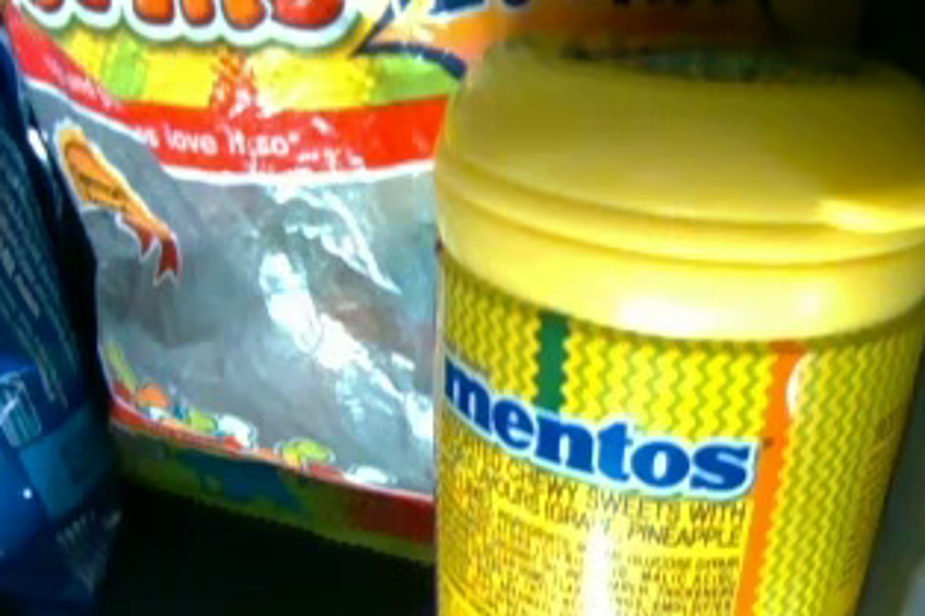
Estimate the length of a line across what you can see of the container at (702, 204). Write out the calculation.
True span ≈ 4.9 cm
Edges: (439, 433), (895, 450)
Span in pixels = √((895 − 439)² + (450 − 433)²) = 456 px
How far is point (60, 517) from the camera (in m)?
0.183
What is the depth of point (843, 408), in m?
0.091
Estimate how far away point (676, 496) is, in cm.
9.2
